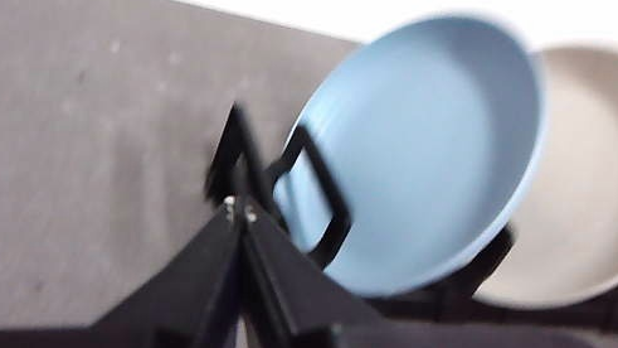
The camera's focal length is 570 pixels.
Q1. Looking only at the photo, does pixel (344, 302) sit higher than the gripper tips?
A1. No

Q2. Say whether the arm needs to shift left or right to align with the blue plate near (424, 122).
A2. Right

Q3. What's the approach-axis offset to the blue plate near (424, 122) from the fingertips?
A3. 25.5cm

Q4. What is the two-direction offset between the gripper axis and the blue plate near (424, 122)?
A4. 12.9cm right / 8.2cm down

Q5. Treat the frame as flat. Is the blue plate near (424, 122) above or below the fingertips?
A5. Above

